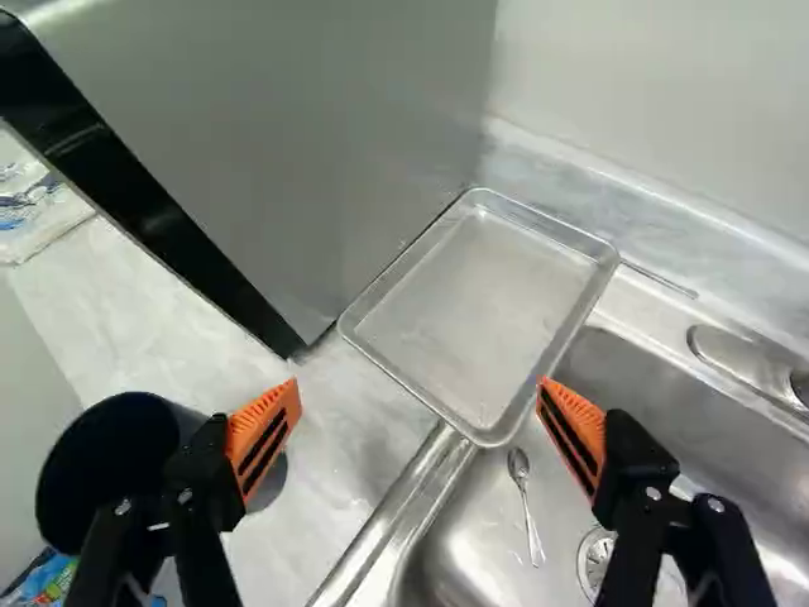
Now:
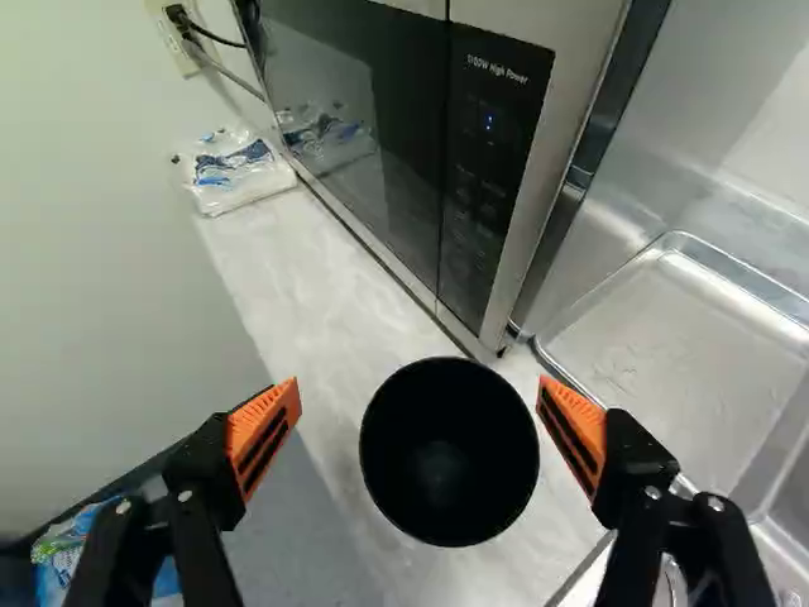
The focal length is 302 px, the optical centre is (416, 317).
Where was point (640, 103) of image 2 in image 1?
[160, 142]
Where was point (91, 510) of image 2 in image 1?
[37, 572]
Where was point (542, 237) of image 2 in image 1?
[177, 265]
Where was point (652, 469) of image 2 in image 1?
on the gripper
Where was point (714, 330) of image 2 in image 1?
[506, 276]
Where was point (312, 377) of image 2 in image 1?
hidden
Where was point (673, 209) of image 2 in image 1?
[447, 172]
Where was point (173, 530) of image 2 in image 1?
on the gripper
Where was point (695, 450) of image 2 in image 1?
[474, 389]
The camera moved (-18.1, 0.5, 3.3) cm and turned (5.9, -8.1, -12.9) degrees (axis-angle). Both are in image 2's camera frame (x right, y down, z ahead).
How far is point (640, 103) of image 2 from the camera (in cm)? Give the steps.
Same point in image 1: (160, 142)
Lens distortion: small
With the camera's turn undone = (160, 142) rotated by (-5.9, 8.1, 12.9) degrees = (271, 154)
Parallax in x = 271 − 640 = -369 px
Pixels from centre = 271 − 416 = -145 px
Depth = (focal length × move right − pixels from centre × move ahead) ÷ parallax = (302 × (-18.1) − (-145) × 3.3) ÷ (-369) = (-5466.2 − (-478.5)) ÷ (-369) = -4987.7 ÷ (-369) = 13.5 cm
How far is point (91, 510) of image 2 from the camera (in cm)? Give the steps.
Same point in image 1: (37, 572)
Lens distortion: too large to triangulate
Estimated depth ≈ 88.0 cm
